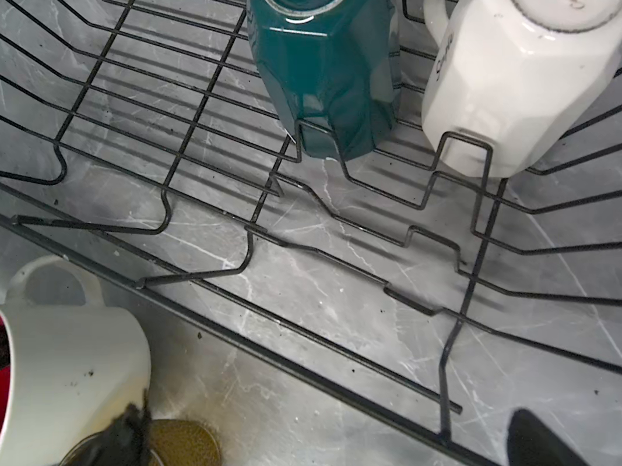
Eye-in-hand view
<question>To get the dark-green glazed mug located at [322, 13] sliding toward the white ceramic mug located at [14, 423], which side of it do I hit, left or right, camera view?</question>
<answer>Right.</answer>
<question>Between the white ceramic mug located at [14, 423] and the dark-green glazed mug located at [322, 13], which would min() with key set to pixel x return, the white ceramic mug located at [14, 423] or the dark-green glazed mug located at [322, 13]?</question>
<answer>The white ceramic mug.</answer>
<question>If this photo were flipped top-to-bottom, on which side would the dish rack located at [174, 115] appear, right or left?</question>
<answer>Left.</answer>
